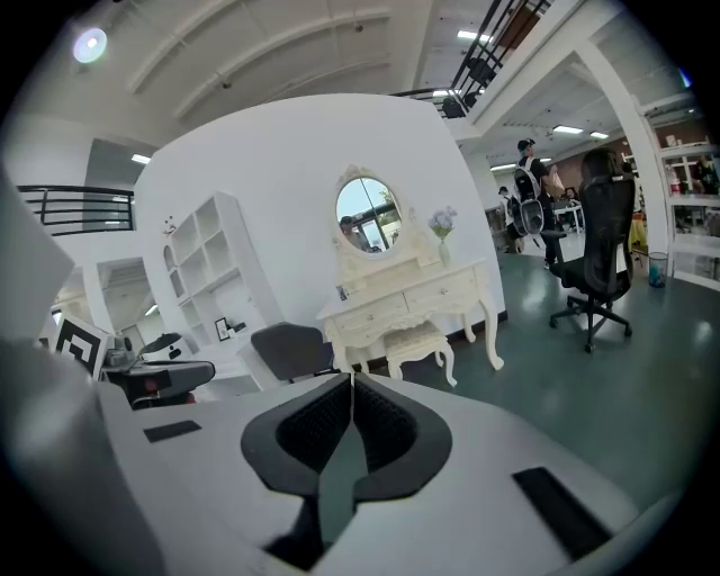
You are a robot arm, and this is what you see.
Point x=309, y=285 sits 51.6 in from the camera.
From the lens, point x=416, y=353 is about 35.8 in away.
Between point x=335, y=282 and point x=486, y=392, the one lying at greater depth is point x=335, y=282.
